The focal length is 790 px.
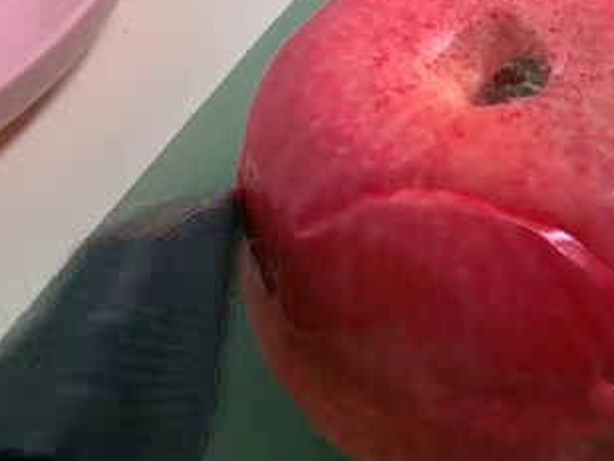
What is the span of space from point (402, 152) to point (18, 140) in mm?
131

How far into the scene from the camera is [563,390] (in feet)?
0.26

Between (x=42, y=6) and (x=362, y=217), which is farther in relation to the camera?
(x=42, y=6)

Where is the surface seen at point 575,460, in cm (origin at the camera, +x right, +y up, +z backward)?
(3.0, -2.5, -8.6)

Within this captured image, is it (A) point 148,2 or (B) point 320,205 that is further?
(A) point 148,2

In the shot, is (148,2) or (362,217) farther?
(148,2)

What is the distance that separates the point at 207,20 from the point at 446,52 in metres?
0.12

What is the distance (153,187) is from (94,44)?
0.168 feet

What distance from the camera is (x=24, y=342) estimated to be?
0.07 metres

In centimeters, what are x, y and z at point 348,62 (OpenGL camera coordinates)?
(0.5, 2.0, -9.4)

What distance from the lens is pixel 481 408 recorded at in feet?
0.27

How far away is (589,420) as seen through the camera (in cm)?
8.2

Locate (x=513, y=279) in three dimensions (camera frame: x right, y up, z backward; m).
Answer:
(0.020, -0.005, -0.077)

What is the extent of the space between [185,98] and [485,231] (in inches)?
5.00

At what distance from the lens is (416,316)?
0.08 m

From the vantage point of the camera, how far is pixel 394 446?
91 mm

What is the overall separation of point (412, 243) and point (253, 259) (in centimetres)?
2.8

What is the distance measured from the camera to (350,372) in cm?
8.9

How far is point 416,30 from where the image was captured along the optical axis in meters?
0.10

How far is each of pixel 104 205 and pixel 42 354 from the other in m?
0.11

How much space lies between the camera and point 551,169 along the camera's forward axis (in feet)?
0.26
